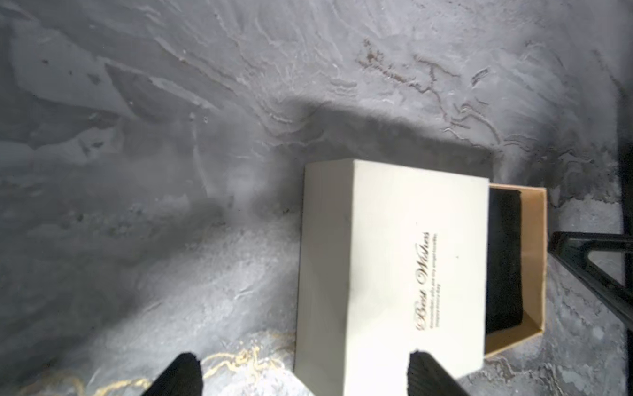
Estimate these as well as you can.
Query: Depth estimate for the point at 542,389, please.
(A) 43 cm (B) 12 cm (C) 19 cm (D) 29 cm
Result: (D) 29 cm
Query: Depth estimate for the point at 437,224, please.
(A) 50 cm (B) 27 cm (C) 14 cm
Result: (C) 14 cm
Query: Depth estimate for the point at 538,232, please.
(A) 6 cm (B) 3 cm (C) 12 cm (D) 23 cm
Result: (D) 23 cm
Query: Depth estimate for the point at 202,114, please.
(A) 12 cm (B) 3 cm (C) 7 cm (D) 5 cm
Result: (A) 12 cm
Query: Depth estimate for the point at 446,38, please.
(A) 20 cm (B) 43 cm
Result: (A) 20 cm
